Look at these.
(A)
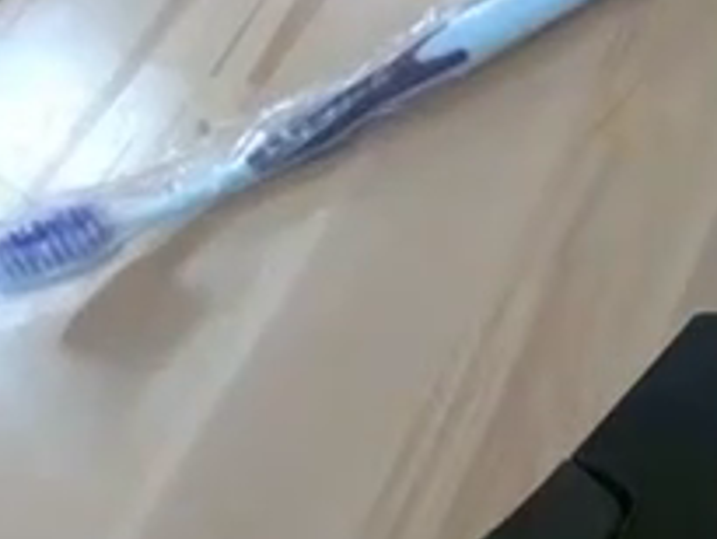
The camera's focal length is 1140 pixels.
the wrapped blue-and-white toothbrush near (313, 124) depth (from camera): 29.9 cm
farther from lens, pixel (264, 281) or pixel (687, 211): pixel (264, 281)
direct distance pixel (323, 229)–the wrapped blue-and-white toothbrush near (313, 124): 3.0 cm
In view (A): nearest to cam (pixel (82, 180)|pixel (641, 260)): pixel (641, 260)
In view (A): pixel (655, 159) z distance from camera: 25.8 cm
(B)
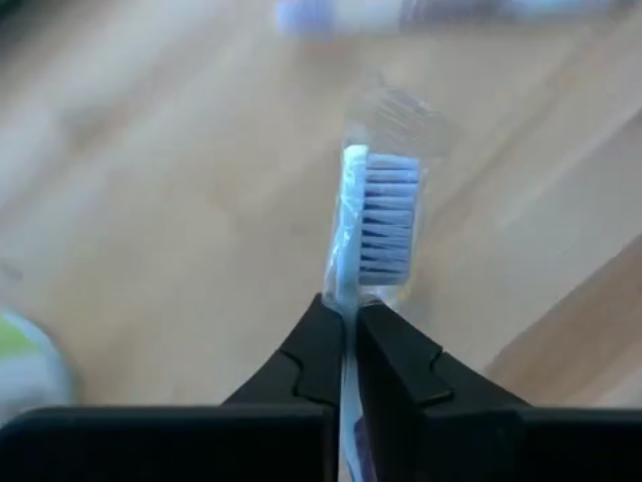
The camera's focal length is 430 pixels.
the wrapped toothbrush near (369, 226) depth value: 9.8 cm
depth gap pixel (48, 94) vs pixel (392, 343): 18.0 cm
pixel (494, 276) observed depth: 22.0 cm
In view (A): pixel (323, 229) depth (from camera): 28.6 cm
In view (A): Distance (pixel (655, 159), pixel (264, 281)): 9.8 cm
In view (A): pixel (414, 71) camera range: 29.5 cm
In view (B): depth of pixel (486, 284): 22.0 cm
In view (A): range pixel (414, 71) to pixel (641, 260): 8.4 cm
